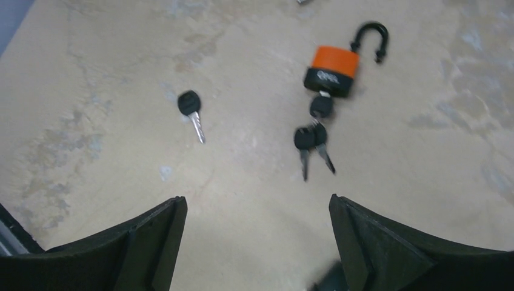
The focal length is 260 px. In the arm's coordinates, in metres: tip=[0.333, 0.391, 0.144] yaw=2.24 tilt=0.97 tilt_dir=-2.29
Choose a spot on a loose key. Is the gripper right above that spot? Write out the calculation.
Loose key: pixel (193, 112)
Going straight down, the gripper lands at: (290, 191)
Error right in the image ≈ -0.110 m
Error up in the image ≈ 0.088 m
Image right, in the arm's axes = (cos(yaw), sin(yaw)) = (cos(2.24), sin(2.24)) = (-0.620, 0.784)
Image up, in the arm's axes = (-sin(yaw), cos(yaw)) = (-0.784, -0.620)
Move = error right × image right + error up × image up = -0.110 × (-0.620, 0.784) + 0.088 × (-0.784, -0.620) = (-0.001, -0.141) m
New position = tip + move = (0.333, 0.391) + (-0.001, -0.141) = (0.332, 0.250) m
Distance to move = √((-0.001)² + (-0.141)²) = 0.141 m
Lined up (within 0.02 m)? 0.141 ≥ 0.02, so no
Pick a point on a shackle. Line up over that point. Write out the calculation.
Shackle: pixel (370, 37)
Going straight down, the gripper lands at: (290, 191)
Error right in the image ≈ 0.084 m
Error up in the image ≈ 0.155 m
Image right, in the arm's axes = (cos(yaw), sin(yaw)) = (cos(2.24), sin(2.24)) = (-0.620, 0.784)
Image up, in the arm's axes = (-sin(yaw), cos(yaw)) = (-0.784, -0.620)
Move = error right × image right + error up × image up = 0.084 × (-0.620, 0.784) + 0.155 × (-0.784, -0.620) = (-0.174, -0.030) m
New position = tip + move = (0.333, 0.391) + (-0.174, -0.030) = (0.159, 0.361) m
Distance to move = √((-0.174)² + (-0.030)²) = 0.177 m
Lined up before the move (within 0.02 m)? 0.177 ≥ 0.02, so no
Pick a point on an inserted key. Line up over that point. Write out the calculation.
Inserted key: pixel (321, 107)
Going straight down, the gripper lands at: (290, 191)
Error right in the image ≈ 0.034 m
Error up in the image ≈ 0.080 m
Image right, in the arm's axes = (cos(yaw), sin(yaw)) = (cos(2.24), sin(2.24)) = (-0.620, 0.784)
Image up, in the arm's axes = (-sin(yaw), cos(yaw)) = (-0.784, -0.620)
Move = error right × image right + error up × image up = 0.034 × (-0.620, 0.784) + 0.080 × (-0.784, -0.620) = (-0.084, -0.023) m
New position = tip + move = (0.333, 0.391) + (-0.084, -0.023) = (0.249, 0.368) m
Distance to move = √((-0.084)² + (-0.023)²) = 0.087 m
Lined up before the move (within 0.02 m)? 0.087 ≥ 0.02, so no
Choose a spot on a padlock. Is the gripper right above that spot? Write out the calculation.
Padlock: pixel (332, 72)
Going straight down, the gripper lands at: (290, 191)
Error right in the image ≈ 0.045 m
Error up in the image ≈ 0.112 m
Image right, in the arm's axes = (cos(yaw), sin(yaw)) = (cos(2.24), sin(2.24)) = (-0.620, 0.784)
Image up, in the arm's axes = (-sin(yaw), cos(yaw)) = (-0.784, -0.620)
Move = error right × image right + error up × image up = 0.045 × (-0.620, 0.784) + 0.112 × (-0.784, -0.620) = (-0.116, -0.034) m
New position = tip + move = (0.333, 0.391) + (-0.116, -0.034) = (0.217, 0.357) m
Distance to move = √((-0.116)² + (-0.034)²) = 0.121 m
Lined up (within 0.02 m)? 0.121 ≥ 0.02, so no
